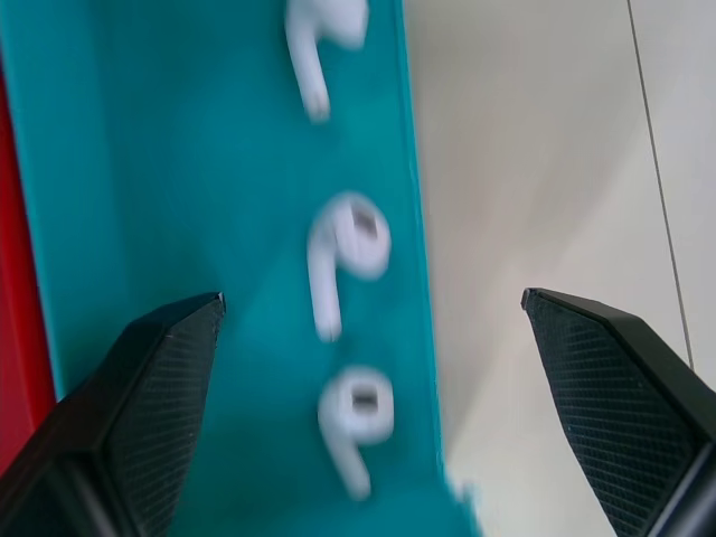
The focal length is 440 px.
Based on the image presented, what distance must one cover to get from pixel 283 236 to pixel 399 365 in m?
0.054

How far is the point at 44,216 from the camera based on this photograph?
0.266 feet

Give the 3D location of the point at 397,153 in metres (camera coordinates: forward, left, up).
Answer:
(0.139, -0.014, 0.037)

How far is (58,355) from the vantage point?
0.255ft

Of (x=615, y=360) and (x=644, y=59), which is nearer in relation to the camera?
(x=615, y=360)

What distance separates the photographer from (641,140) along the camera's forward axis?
0.169 meters

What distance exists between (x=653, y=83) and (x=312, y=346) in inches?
6.41

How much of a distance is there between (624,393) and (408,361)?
0.078 metres

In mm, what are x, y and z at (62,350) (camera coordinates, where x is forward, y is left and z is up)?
(79, 52, -14)

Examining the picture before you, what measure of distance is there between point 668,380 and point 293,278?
0.090 meters

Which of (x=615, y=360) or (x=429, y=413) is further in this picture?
(x=429, y=413)

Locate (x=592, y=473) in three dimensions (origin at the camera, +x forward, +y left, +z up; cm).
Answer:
(7.7, -4.2, -3.5)

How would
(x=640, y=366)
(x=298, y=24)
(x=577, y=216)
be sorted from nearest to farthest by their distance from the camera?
(x=640, y=366), (x=298, y=24), (x=577, y=216)

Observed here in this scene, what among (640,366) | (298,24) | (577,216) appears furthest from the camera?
(577,216)

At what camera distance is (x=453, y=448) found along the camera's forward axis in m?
0.148

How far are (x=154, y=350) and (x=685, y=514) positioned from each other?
0.077m

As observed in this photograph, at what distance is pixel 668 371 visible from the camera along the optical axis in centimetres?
6.3

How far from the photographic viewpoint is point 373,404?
13.3 cm

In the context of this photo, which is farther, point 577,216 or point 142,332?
point 577,216

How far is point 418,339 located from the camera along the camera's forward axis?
0.142 m

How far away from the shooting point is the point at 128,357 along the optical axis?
0.065 meters

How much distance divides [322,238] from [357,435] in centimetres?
6.0

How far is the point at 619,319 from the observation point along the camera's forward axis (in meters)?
0.073
